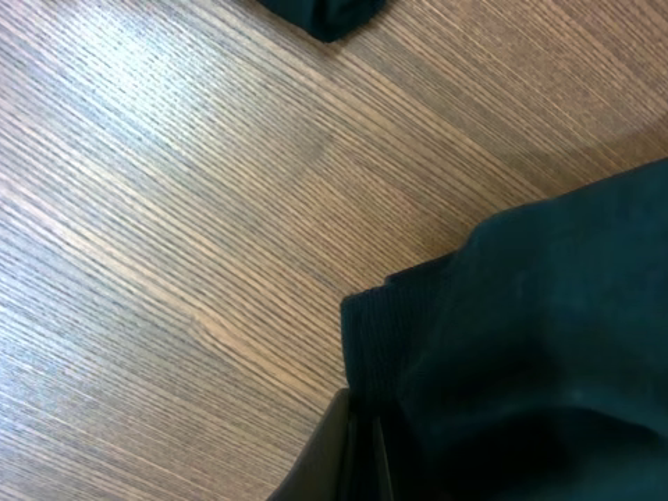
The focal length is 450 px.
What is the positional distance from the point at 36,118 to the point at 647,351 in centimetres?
28.2

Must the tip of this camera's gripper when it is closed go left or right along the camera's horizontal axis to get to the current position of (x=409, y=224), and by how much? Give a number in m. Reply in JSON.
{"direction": "right", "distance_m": 0.026}

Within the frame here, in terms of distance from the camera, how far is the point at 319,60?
181mm

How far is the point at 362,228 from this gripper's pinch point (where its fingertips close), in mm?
106

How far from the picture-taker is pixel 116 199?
18.2 centimetres

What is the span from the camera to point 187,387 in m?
0.195

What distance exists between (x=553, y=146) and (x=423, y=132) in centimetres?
6.0

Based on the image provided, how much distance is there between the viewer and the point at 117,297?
0.187 meters

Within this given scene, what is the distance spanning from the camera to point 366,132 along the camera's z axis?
0.187m

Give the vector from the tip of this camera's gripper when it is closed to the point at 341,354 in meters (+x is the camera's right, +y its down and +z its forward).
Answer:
(-0.003, 0.012, 0.104)

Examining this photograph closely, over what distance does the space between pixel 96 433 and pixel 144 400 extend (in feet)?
0.078

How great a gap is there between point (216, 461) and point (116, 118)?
0.483 ft

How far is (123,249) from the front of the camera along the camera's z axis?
185 mm

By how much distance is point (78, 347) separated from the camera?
188mm

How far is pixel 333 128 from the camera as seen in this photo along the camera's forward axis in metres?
0.185

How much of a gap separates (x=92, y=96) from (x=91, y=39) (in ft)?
0.067

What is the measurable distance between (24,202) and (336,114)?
124mm

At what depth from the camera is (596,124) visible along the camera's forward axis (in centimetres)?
19.5

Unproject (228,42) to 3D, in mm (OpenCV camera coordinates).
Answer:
(-40, -80, 178)

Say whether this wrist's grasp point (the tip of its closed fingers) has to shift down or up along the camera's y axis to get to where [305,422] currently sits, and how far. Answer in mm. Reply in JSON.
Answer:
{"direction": "down", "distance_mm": 42}

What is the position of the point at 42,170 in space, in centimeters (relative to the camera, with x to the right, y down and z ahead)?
(-10.9, -3.0, 17.8)

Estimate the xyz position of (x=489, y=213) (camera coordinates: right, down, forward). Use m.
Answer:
(0.069, -0.016, 0.196)
